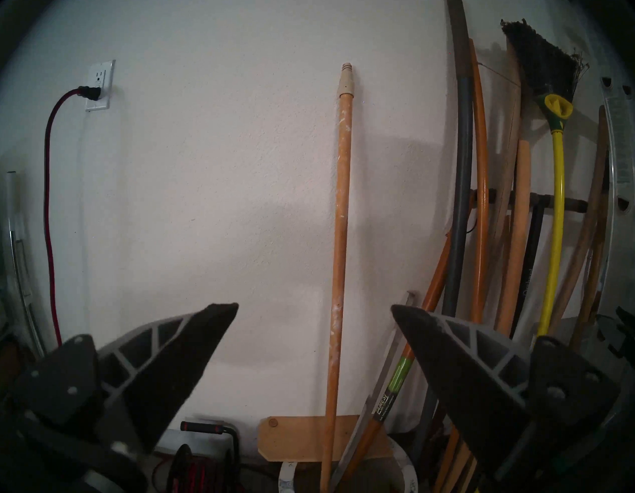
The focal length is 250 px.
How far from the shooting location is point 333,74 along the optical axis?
0.457 m

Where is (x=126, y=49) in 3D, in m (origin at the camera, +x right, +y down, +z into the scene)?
(-0.409, -0.423, 0.391)

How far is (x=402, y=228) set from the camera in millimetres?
561

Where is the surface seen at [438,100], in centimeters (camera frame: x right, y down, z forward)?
(26.5, -31.9, 48.8)

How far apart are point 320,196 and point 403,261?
0.832ft

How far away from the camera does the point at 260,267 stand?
1.825 feet

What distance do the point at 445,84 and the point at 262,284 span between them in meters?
0.613

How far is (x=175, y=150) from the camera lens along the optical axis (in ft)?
1.537

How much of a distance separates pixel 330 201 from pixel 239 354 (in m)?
0.458

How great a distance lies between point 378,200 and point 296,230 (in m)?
0.194

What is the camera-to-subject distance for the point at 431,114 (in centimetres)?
49.6

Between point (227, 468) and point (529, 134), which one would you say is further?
point (227, 468)

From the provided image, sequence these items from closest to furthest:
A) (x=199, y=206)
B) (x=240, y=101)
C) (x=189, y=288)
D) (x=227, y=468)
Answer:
1. (x=240, y=101)
2. (x=199, y=206)
3. (x=189, y=288)
4. (x=227, y=468)

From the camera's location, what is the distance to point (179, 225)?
0.512m

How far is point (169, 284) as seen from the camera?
1.798 ft

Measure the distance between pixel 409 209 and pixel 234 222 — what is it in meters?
0.394

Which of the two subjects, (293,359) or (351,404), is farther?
(351,404)

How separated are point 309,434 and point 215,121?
83.5cm

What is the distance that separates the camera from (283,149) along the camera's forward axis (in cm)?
49.0

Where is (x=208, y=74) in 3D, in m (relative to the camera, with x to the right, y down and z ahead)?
(-0.218, -0.342, 0.434)

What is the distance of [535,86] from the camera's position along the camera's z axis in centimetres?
38.7

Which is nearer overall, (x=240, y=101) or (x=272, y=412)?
(x=240, y=101)

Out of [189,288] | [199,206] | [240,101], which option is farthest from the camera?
[189,288]
